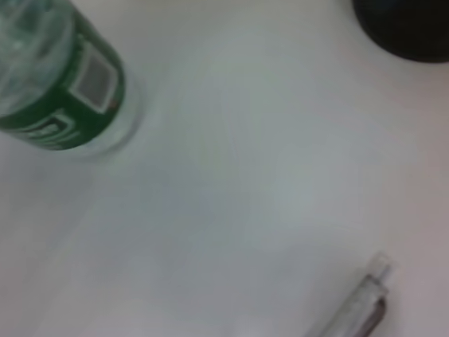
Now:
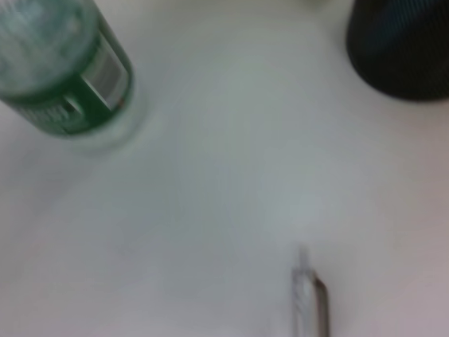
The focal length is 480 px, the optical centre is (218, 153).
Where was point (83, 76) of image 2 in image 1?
[68, 87]
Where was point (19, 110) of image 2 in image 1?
[4, 130]
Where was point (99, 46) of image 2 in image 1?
[82, 51]
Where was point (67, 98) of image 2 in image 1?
[54, 114]
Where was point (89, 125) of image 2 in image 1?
[83, 134]
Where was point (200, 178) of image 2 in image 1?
[210, 173]
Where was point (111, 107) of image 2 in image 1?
[103, 111]
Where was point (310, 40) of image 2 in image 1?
[312, 4]
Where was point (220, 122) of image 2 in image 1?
[224, 108]
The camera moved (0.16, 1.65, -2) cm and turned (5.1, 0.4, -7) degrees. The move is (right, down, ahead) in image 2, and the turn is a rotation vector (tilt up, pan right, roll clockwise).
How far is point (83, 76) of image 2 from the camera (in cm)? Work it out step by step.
In image 1: (68, 87)
Lens distortion: small
With the camera's turn undone = (68, 87) rotated by (-5.1, -0.4, 7) degrees = (72, 112)
Disparity in y = 112 - 76 = 36 px
Pixels from centre = 112 - 153 = -41 px
Depth = (focal length × move down - pixels from centre × move ahead) / disparity = (480 × 1.65 - (-41) × (-2)) / 36 = (792 - 82) / 36 = 710 / 36 = 19.7 cm
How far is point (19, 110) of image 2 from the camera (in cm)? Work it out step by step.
In image 1: (4, 130)
Lens distortion: small
With the camera's turn undone = (4, 130) rotated by (-5.1, -0.4, 7) degrees = (2, 147)
Disparity in y = 147 - 110 = 37 px
Pixels from centre = 147 - 153 = -6 px
Depth = (focal length × move down - pixels from centre × move ahead) / disparity = (480 × 1.65 - (-6) × (-2)) / 37 = (792 - 12) / 37 = 780 / 37 = 21.1 cm
